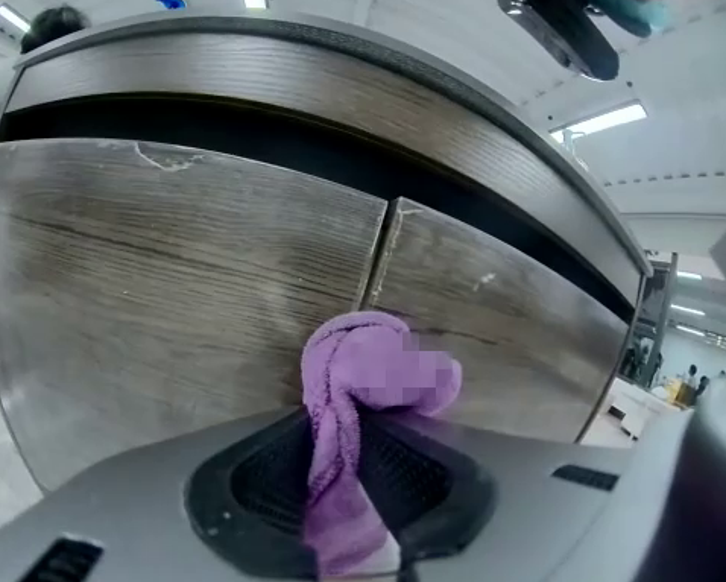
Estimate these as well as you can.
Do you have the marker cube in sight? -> no
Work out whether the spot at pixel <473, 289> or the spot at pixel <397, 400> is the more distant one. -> the spot at pixel <473, 289>
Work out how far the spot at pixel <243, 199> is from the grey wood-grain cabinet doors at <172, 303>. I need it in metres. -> roughly 0.069 metres
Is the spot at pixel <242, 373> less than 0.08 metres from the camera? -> no
